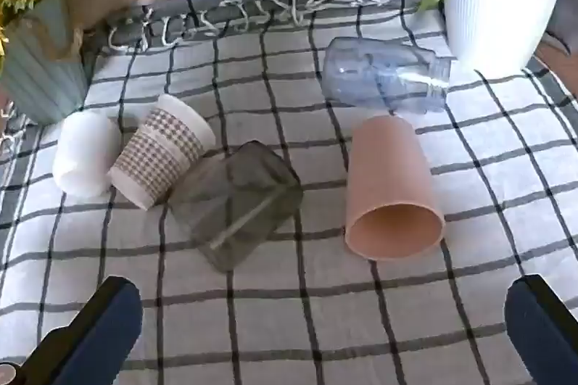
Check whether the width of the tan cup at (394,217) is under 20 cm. Yes.
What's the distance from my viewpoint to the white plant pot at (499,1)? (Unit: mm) The depth is 418 mm.
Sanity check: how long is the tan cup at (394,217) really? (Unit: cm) Maybe 11.7 cm.
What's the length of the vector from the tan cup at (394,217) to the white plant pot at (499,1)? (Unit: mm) My estimate is 248 mm.
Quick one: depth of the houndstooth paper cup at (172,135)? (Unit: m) The depth is 0.385 m.
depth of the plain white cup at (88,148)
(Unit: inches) It's 15.2 in away.
